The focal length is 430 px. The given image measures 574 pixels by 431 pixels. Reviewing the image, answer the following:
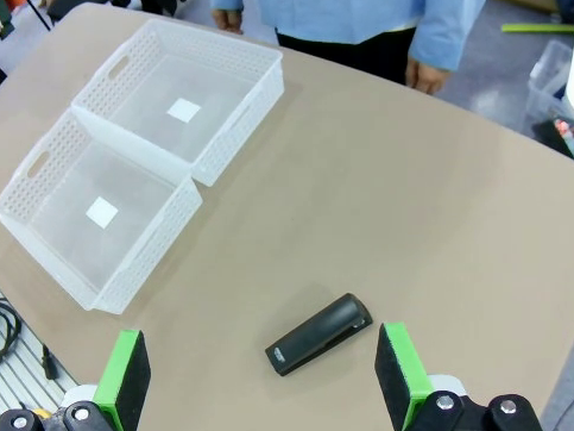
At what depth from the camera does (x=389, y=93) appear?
1.983ft

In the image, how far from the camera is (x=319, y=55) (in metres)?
0.80

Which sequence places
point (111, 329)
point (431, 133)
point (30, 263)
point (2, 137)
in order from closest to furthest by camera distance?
1. point (111, 329)
2. point (431, 133)
3. point (30, 263)
4. point (2, 137)

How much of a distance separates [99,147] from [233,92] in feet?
0.80

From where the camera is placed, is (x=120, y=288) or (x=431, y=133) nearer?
(x=120, y=288)

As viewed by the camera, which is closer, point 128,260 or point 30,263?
point 128,260

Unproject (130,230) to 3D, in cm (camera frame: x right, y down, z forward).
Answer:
(-22.2, 2.1, 58.6)

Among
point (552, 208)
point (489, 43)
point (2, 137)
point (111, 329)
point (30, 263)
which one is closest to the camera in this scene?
point (552, 208)

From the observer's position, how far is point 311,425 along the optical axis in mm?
434

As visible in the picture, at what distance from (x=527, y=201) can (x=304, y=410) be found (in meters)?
0.37

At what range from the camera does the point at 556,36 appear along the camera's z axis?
1735 millimetres

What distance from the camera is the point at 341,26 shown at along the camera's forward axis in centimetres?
67.4

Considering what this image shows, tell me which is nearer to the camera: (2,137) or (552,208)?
(552,208)

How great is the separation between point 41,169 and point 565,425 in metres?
1.57

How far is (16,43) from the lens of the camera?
2.54 m

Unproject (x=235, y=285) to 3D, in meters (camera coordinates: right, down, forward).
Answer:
(-0.062, 0.085, 0.523)

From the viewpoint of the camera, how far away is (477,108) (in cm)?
164.5

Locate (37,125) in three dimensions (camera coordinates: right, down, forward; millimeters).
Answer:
(-492, -180, 745)

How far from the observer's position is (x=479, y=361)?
0.43 meters

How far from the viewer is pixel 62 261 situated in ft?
1.92

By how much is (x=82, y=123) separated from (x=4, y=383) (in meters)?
0.52

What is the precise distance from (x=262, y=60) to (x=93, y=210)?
34.1 centimetres

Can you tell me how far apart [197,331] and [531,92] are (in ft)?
5.17
